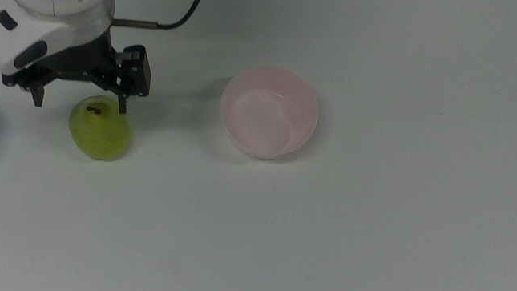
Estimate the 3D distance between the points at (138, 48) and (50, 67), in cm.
9.2
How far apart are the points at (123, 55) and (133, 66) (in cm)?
1.8
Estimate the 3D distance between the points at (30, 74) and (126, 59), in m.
0.12
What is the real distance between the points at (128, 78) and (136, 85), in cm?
2.7
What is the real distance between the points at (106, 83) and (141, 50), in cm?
5.0
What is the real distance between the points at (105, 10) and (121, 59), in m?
0.10
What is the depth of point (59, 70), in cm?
67.3
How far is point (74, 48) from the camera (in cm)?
64.4
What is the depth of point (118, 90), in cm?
74.8
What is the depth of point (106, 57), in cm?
69.3
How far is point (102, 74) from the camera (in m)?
0.72
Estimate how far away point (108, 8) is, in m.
0.62
